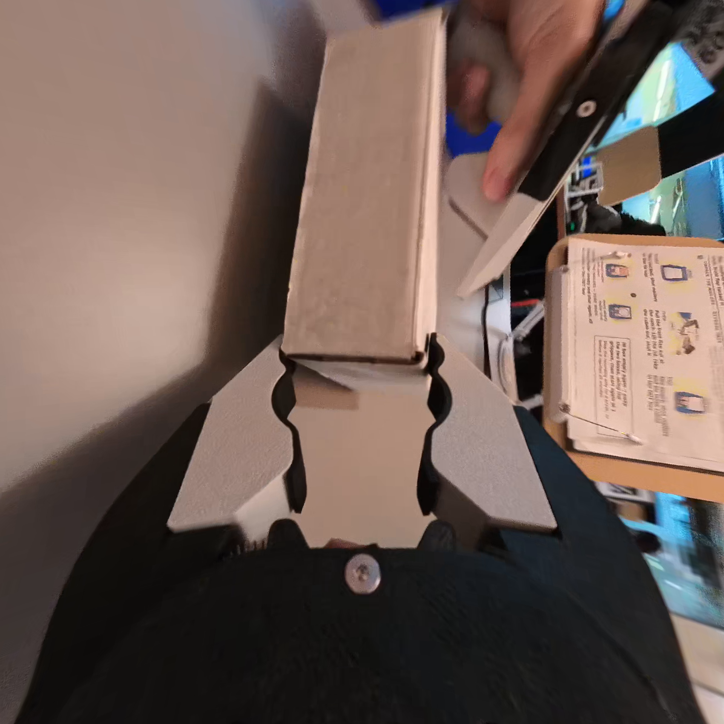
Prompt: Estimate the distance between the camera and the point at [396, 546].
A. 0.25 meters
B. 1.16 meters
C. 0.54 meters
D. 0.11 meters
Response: A. 0.25 meters

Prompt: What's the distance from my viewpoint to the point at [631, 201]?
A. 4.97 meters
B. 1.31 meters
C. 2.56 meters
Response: A. 4.97 meters

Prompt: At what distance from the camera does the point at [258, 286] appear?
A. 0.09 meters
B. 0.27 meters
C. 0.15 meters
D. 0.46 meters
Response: C. 0.15 meters

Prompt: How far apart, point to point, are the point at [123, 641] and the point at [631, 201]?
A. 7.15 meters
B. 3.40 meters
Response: A. 7.15 meters

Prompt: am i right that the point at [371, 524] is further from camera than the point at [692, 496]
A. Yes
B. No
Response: B. No

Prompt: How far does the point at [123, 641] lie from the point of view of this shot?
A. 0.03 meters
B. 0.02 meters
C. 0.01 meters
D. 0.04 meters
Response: D. 0.04 meters

